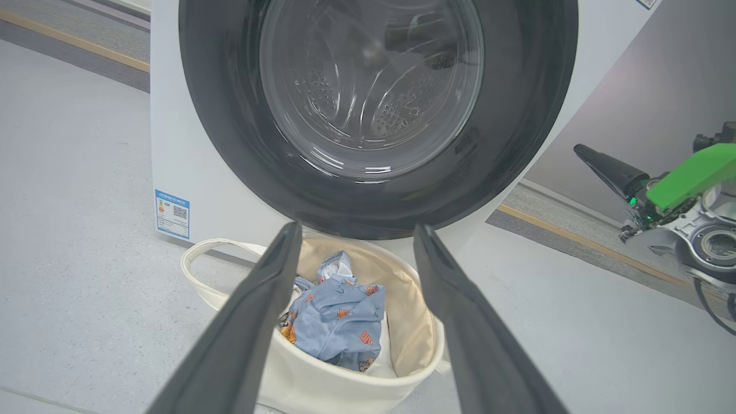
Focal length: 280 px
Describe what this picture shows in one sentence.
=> A cream basket holding blue patterned clothes sits on the floor in front of a white front-loading washing machine, with two dark gripper fingers in the foreground and part of a robot arm on the right.
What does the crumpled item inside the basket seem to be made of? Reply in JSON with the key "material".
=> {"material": "fabric"}
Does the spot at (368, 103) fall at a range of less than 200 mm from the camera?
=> no
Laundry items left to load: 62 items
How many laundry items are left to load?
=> 62 items
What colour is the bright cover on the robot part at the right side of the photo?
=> Bright green
